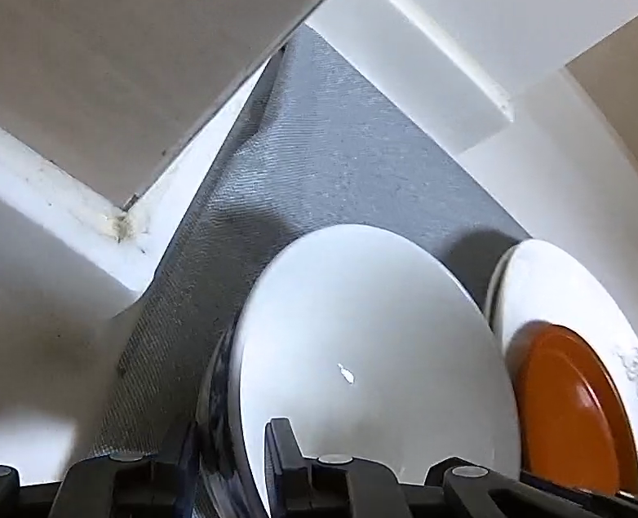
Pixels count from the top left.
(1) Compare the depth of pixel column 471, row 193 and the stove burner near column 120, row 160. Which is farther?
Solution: no stove burner in this image
(2) Between pixel column 619, row 361 and the white bowl near column 370, row 346, which is further from where the shot was taken?
Solution: pixel column 619, row 361
(3) Does the gap between the lens and pixel column 195, row 77 exceed 85 mm? (Y/N)
Solution: Y
